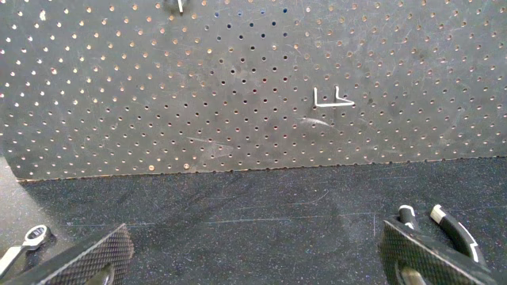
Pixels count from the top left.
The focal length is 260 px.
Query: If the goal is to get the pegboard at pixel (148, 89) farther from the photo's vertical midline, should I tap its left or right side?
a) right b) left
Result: a
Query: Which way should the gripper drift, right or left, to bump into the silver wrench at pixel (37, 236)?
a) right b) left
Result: b
